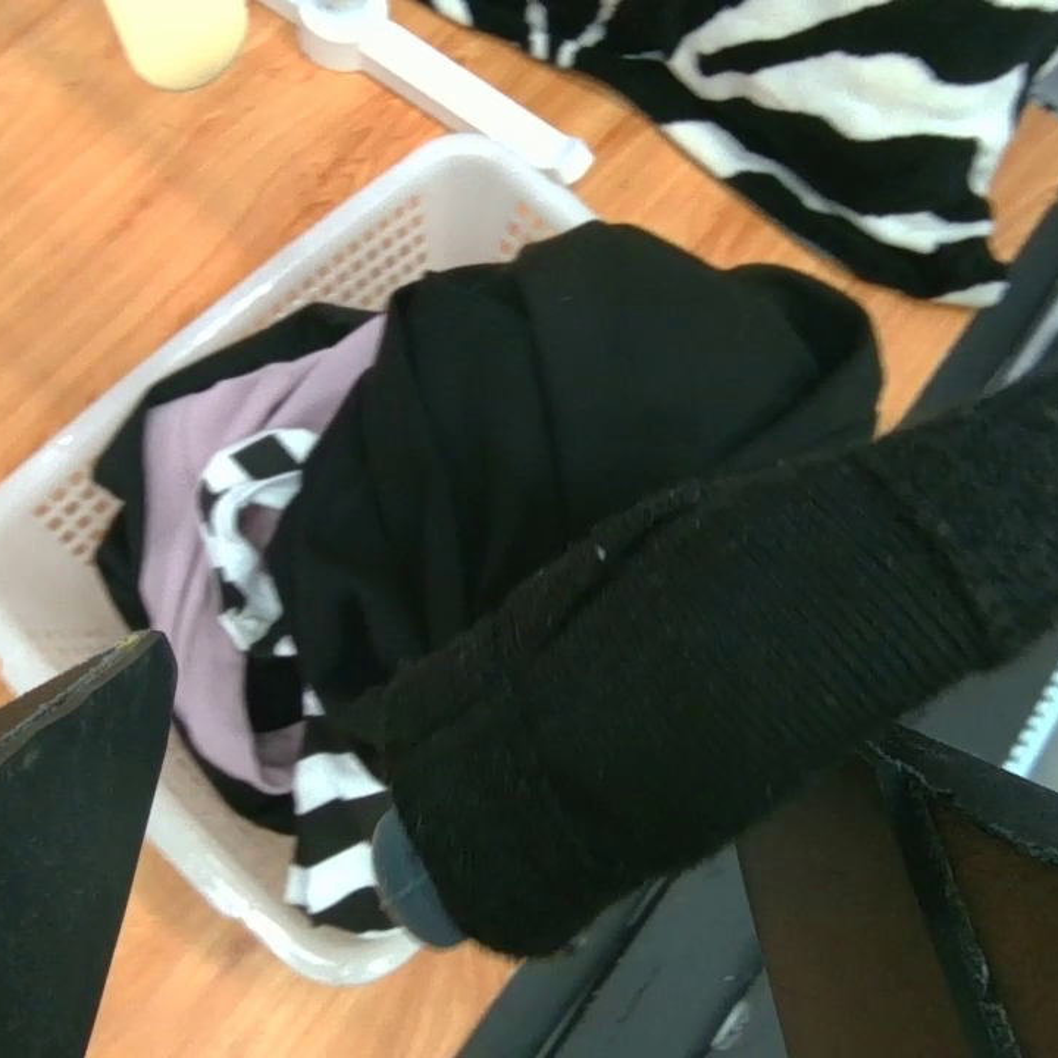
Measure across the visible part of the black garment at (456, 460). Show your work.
Physical size ≈ 21.6 cm
Edges: (268, 562), (801, 275)
Apparent size = sqrt((801 - 268)^2 + (562 - 275)^2) = 605 px
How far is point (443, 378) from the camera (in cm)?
31.8
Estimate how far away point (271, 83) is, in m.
0.61
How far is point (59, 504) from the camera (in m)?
0.43
